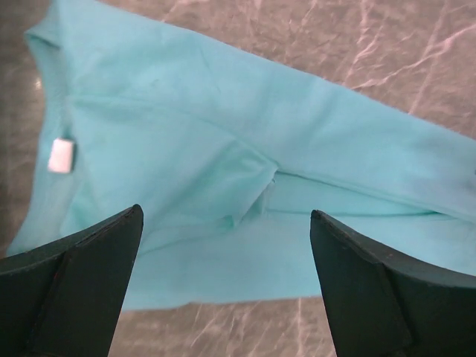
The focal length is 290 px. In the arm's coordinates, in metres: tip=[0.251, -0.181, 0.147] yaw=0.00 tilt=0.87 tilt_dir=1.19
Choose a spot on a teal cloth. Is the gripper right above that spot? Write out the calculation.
Teal cloth: pixel (230, 143)
Spot straight below the gripper: (174, 186)
Gap right in the image ≈ 0.053 m
Gap up in the image ≈ 0.041 m
Image right, in the arm's axes = (cos(yaw), sin(yaw)) = (cos(0.00), sin(0.00)) = (1.000, 0.000)
Image up, in the arm's axes = (-sin(yaw), cos(yaw)) = (0.000, 1.000)
Move = gap right · image right + gap up · image up = 0.053 · (1.000, 0.000) + 0.041 · (0.000, 1.000) = (0.053, 0.041) m
Target = tip + move = (0.251, -0.181) + (0.053, 0.041) = (0.304, -0.140) m
Length of the move = √(0.053² + 0.041²) = 0.067 m
Lined up (within 0.02 m)? 0.067 ≥ 0.02, so no
